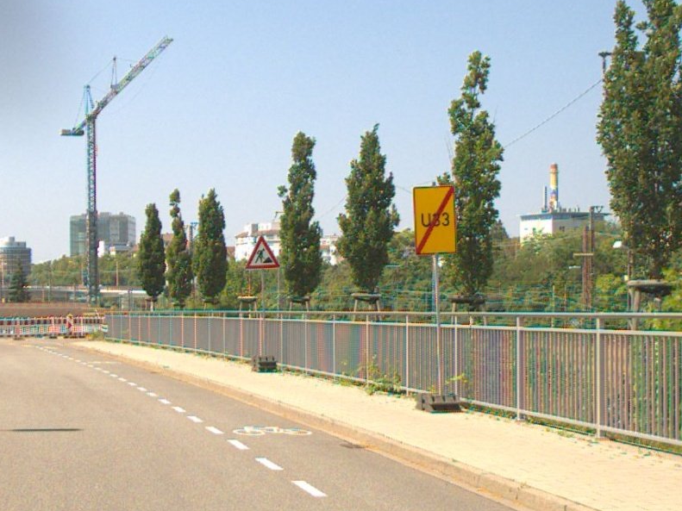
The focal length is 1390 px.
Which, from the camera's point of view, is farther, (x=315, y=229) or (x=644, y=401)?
(x=315, y=229)

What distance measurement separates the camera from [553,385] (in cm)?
1670

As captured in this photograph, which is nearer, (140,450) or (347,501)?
(347,501)

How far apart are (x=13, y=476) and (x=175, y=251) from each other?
45898 mm

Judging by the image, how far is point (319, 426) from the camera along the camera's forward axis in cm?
1863

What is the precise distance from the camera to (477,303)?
2424cm

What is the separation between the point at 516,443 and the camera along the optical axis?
14.8 m

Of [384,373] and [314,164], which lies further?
[314,164]

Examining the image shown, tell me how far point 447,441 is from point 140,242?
5126 centimetres

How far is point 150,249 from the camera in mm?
65426

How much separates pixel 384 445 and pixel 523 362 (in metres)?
2.79

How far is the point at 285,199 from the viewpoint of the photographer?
104ft

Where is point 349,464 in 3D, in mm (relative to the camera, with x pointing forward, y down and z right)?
(13979, 1996, 84)

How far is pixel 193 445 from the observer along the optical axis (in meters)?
15.7

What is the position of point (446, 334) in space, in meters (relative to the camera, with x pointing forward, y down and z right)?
(20.79, 1.12, 1.55)

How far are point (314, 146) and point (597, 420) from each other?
23421 millimetres

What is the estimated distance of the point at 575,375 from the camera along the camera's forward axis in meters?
16.1

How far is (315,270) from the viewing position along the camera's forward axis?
38.1 meters

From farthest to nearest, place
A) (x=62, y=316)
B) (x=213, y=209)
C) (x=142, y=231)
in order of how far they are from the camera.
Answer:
(x=62, y=316)
(x=142, y=231)
(x=213, y=209)

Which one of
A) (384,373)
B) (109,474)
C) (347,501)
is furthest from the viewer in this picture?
(384,373)

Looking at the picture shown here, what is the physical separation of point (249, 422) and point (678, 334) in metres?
7.10

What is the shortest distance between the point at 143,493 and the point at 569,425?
743cm

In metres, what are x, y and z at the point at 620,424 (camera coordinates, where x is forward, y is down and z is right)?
(14.95, 1.71, 2.95)
